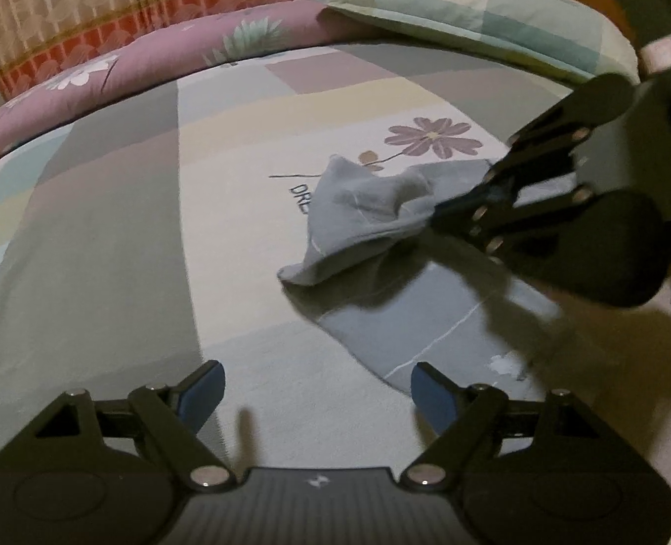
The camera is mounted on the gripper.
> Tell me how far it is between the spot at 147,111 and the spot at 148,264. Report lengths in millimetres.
About 414 millimetres, straight-line.
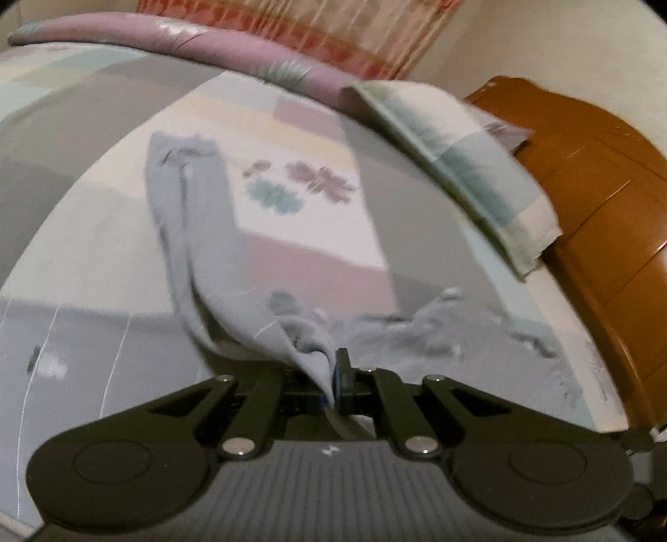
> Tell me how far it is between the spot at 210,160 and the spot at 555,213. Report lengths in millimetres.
About 1058 millimetres, straight-line.
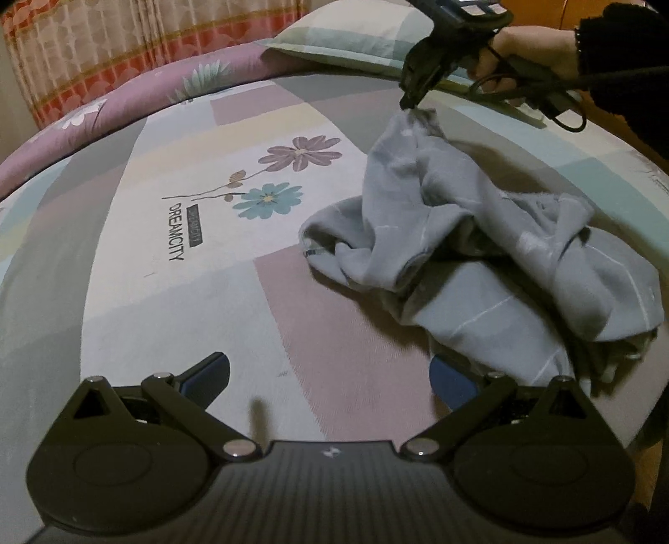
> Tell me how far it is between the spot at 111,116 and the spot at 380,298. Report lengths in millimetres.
About 851 millimetres, straight-line.
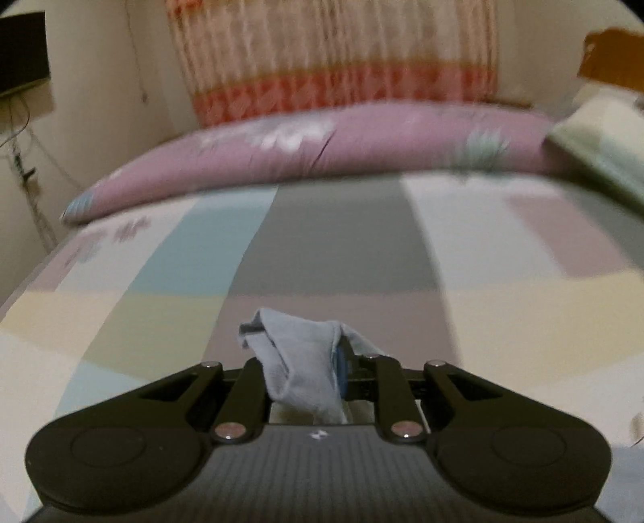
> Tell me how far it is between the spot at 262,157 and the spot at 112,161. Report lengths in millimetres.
About 1502 millimetres, straight-line.
